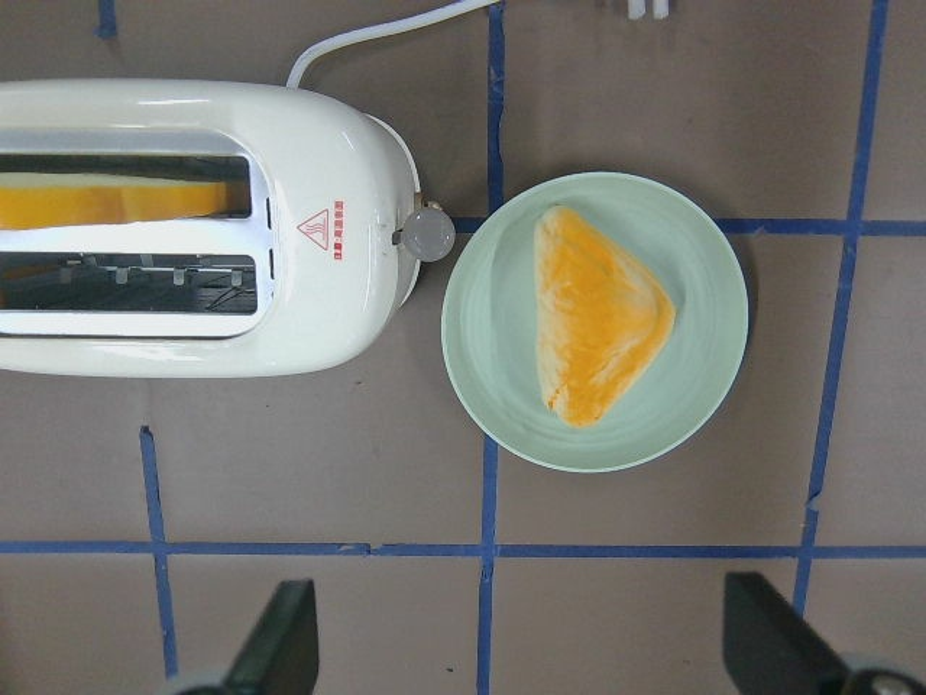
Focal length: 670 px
Input: Would you mind estimating how wide the knob is? Reply in plain English.
Output: Maybe 1.0 in.
Input: camera to the knob distance pls
Reply in plain English.
Output: Close to 12.1 in.
